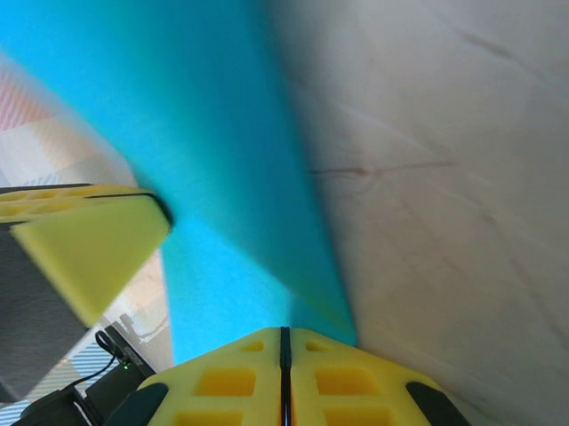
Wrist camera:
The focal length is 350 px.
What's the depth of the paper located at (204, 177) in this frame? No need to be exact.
The paper located at (204, 177) is at a depth of 9 cm.
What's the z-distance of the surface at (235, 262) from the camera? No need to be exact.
Looking through the camera, the surface at (235, 262) is about 10 cm away.
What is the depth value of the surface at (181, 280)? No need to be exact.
The estimated depth of the surface at (181, 280) from the camera is 14 cm.
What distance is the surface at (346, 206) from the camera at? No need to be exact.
The range from the camera to the surface at (346, 206) is 6 cm.
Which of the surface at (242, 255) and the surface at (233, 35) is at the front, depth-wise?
In this photo, of the surface at (242, 255) and the surface at (233, 35), the one closer to the camera is the surface at (233, 35).
